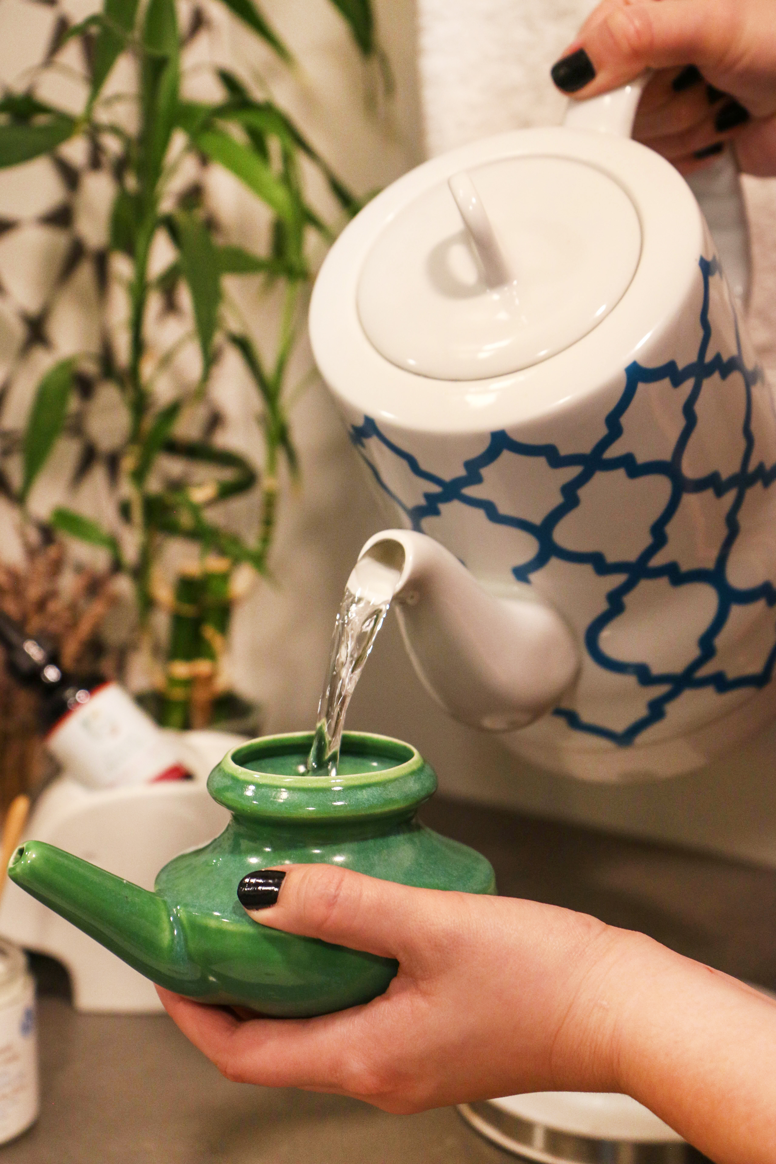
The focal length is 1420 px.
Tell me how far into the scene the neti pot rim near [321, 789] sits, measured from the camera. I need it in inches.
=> 15.8
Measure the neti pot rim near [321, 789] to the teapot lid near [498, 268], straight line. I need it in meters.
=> 0.176
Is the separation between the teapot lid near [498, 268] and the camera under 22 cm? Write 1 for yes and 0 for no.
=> 0
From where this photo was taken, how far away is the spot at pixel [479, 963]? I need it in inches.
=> 15.8
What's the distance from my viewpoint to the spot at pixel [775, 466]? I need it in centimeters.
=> 48.4
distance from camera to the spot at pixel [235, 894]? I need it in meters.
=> 0.405
